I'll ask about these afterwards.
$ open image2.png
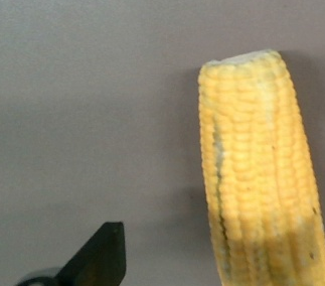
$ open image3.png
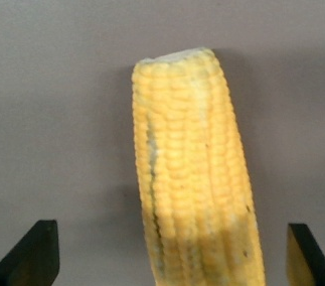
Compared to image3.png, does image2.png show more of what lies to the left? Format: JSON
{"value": "yes"}

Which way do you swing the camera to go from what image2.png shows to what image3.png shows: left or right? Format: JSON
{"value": "right"}

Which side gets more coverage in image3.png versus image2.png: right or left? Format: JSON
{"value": "right"}

